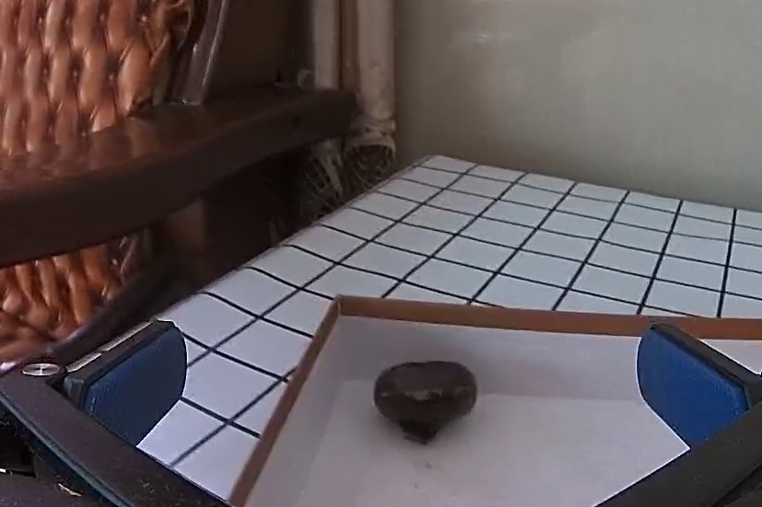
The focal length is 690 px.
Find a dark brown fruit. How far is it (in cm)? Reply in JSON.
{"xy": [425, 399], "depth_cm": 26.4}
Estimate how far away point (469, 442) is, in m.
0.274
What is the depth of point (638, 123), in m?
0.596
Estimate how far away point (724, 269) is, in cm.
43.2
